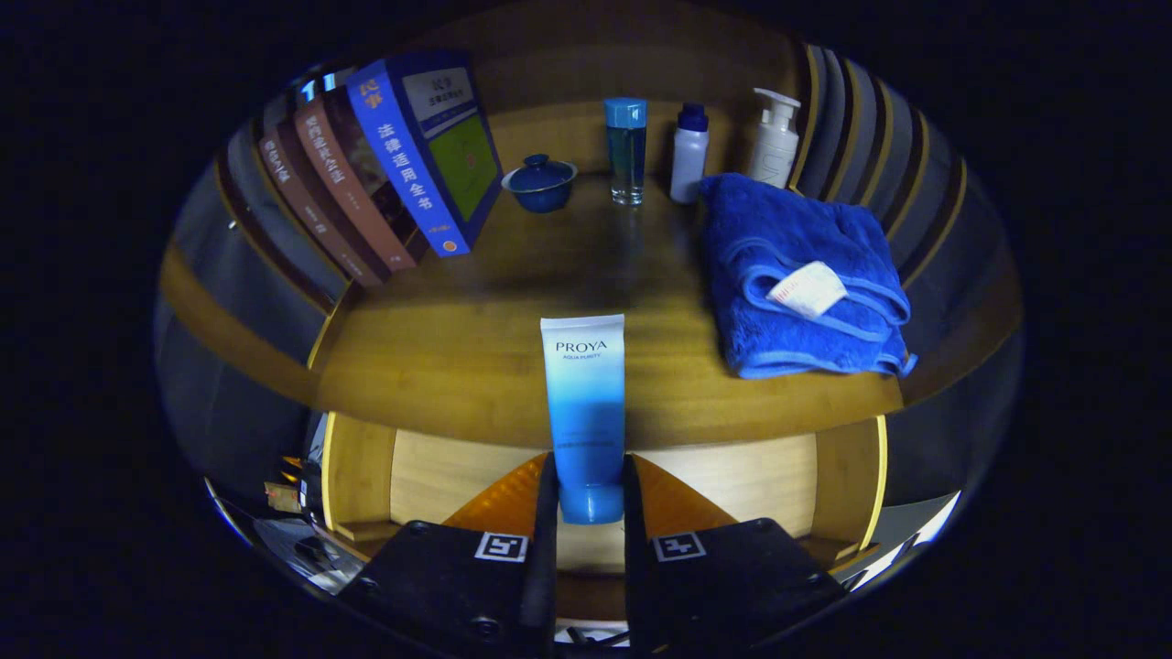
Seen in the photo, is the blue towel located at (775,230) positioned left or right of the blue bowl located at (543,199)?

right

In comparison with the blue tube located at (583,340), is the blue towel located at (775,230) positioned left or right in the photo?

right

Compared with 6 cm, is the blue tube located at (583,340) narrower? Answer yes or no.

yes

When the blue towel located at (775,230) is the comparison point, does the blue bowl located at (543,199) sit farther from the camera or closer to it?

farther

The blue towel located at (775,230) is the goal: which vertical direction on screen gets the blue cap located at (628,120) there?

down

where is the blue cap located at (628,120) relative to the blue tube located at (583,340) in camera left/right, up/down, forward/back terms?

3.2 cm to the right / 20.3 cm up / 5.4 cm forward

